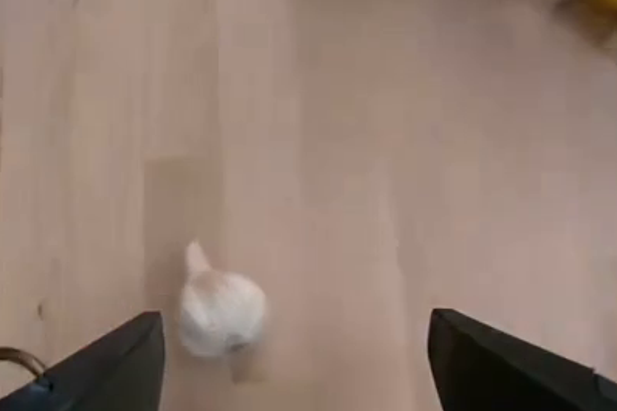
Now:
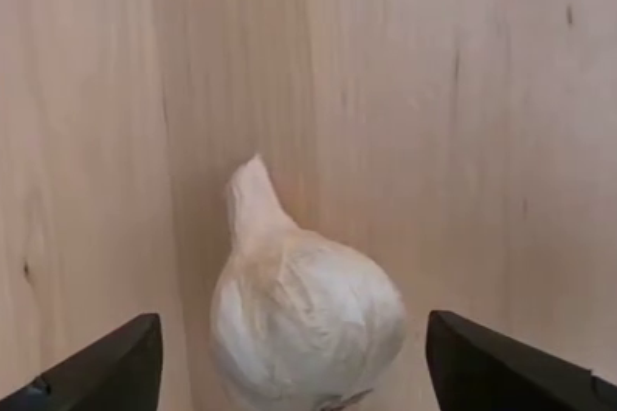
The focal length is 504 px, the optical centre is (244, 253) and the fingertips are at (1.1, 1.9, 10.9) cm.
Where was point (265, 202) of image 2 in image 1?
[202, 260]
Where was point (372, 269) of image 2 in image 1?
[255, 283]
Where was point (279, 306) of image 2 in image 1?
[216, 291]
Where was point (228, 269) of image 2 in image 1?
[188, 283]
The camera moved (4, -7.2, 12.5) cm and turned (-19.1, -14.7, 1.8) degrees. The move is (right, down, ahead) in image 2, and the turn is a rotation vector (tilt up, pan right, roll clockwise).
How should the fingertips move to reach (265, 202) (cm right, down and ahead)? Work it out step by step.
Same point in image 1: (202, 260)
Lens distortion: small
With the camera's turn undone = (202, 260) rotated by (19.1, 14.7, -1.8) degrees = (332, 84)
Parallax in y = 84 - 202 = -118 px
Pixels from centre = 84 - 253 = -169 px
Depth = (focal length * move down - pixels from centre * move ahead) / parallax = (504 * (-7.2) - (-169) * 12.5) / (-118) = (-3628.8 - (-2112.5)) / (-118) = -1516.3 / (-118) = 12.8 cm
Right of the camera = (x - centre x) * depth / focal length = (265 - 244) * 12.8 / 504 = 0.5 cm
Down from the camera = (y - centre y) * depth / focal length = (202 - 253) * 12.8 / 504 = -1.3 cm
Offset = (right, down, depth) - fingertips = (0.5, -1.3, 12.8) - (1.1, 1.9, 10.9) = (-0.6, -3.2, 1.9) cm
Is that point where the fingertips would close? no
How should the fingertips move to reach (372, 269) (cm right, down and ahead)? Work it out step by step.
Same point in image 1: (255, 283)
Lens distortion: small
With the camera's turn undone = (255, 283) rotated by (19.1, 14.7, -1.8) degrees = (391, 106)
Parallax in y = 106 - 269 = -163 px
Pixels from centre = 106 - 253 = -147 px
Depth = (focal length * move down - pixels from centre * move ahead) / parallax = (504 * (-7.2) - (-147) * 12.5) / (-163) = (-3628.8 - (-1837.5)) / (-163) = -1791.3 / (-163) = 11.0 cm
Right of the camera = (x - centre x) * depth / focal length = (372 - 244) * 11.0 / 504 = 2.8 cm
Down from the camera = (y - centre y) * depth / focal length = (269 - 253) * 11.0 / 504 = 0.3 cm
Offset = (right, down, depth) - fingertips = (2.8, 0.3, 11.0) - (1.1, 1.9, 10.9) = (1.7, -1.6, 0.1) cm
Is that point where the fingertips would close? maybe
